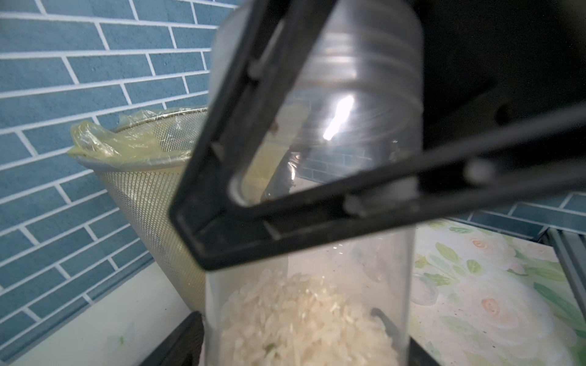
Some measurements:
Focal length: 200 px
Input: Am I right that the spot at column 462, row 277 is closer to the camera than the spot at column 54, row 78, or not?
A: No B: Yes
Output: A
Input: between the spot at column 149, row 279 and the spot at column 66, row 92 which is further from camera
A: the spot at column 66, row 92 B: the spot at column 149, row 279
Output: B
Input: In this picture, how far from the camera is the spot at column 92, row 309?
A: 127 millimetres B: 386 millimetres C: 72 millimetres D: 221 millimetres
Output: B
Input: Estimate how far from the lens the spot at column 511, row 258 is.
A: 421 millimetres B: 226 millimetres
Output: A
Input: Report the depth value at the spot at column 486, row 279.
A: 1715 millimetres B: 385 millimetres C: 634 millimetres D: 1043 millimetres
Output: B
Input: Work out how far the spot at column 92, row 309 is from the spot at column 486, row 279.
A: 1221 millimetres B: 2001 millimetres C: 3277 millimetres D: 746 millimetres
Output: D
